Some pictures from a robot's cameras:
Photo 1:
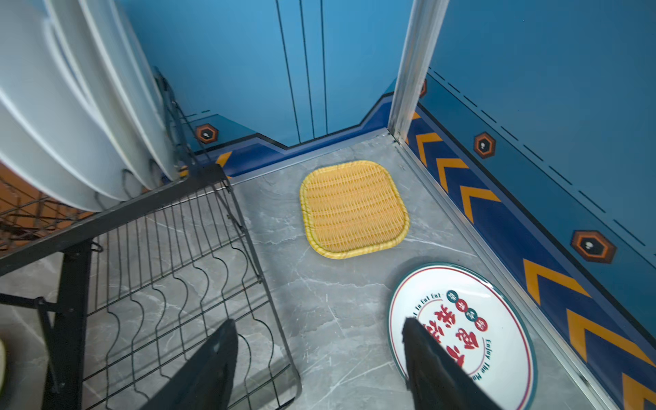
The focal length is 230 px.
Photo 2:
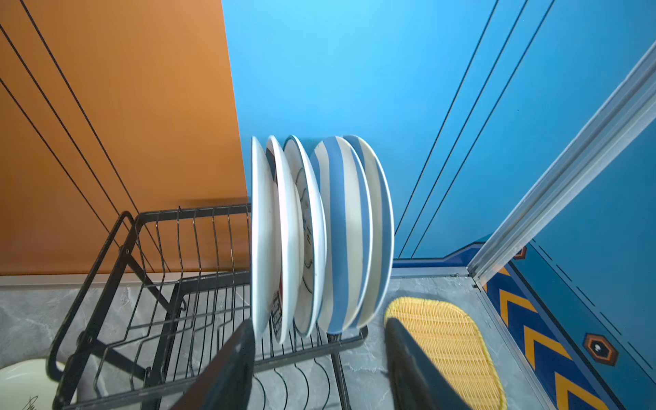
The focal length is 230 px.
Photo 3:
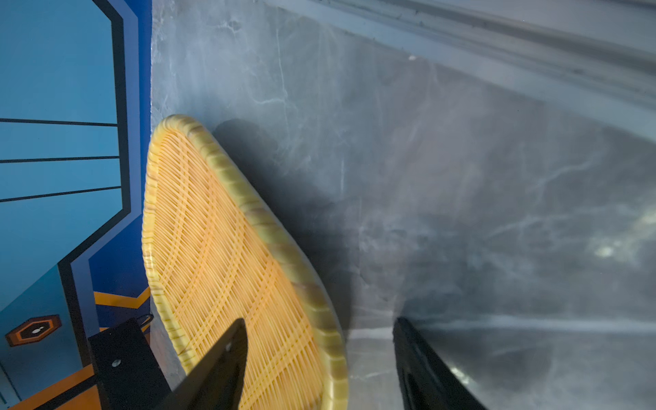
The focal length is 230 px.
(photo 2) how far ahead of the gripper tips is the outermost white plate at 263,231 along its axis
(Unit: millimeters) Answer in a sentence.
Ignoring sideways offset, the outermost white plate at 263,231 is ahead of the fingertips along the approach axis by 76 millimeters.
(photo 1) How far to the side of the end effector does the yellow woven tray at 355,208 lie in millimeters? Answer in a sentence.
The side offset from the fingertips to the yellow woven tray at 355,208 works out to 66 millimeters to the right.
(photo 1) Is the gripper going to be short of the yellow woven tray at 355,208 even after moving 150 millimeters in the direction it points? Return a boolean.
true
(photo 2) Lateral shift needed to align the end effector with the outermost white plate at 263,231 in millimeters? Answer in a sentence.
The lateral shift required before the jaws line up with the outermost white plate at 263,231 is 42 millimeters to the left.
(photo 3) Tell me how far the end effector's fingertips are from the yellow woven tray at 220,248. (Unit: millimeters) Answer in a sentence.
The gap between the jaw tips and the yellow woven tray at 220,248 is about 107 millimeters.
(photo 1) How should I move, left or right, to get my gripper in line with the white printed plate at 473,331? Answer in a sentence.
Aligning the TCP with the white printed plate at 473,331 requires a shift to the right.
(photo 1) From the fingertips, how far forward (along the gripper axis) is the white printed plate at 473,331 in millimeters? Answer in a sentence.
Along where the gripper points, the separation between its tips and the white printed plate at 473,331 is 172 millimeters.
